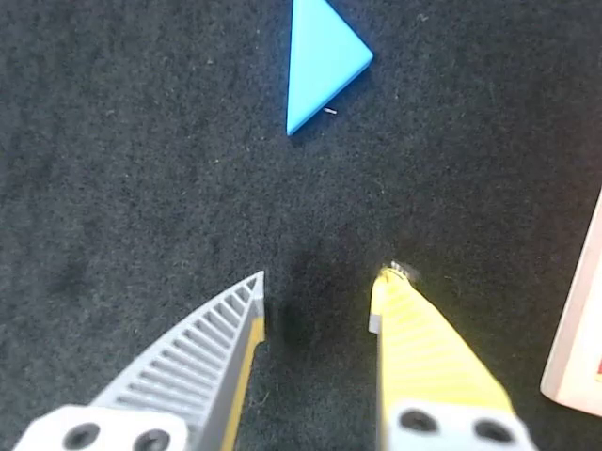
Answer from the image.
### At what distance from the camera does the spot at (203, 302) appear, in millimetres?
139 mm.

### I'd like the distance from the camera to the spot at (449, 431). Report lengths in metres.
0.069 m.

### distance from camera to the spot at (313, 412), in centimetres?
14.0 cm.

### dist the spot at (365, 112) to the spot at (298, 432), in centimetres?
10.6 cm.

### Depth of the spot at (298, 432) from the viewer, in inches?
5.5 in.

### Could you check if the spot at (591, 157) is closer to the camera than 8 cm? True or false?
False.

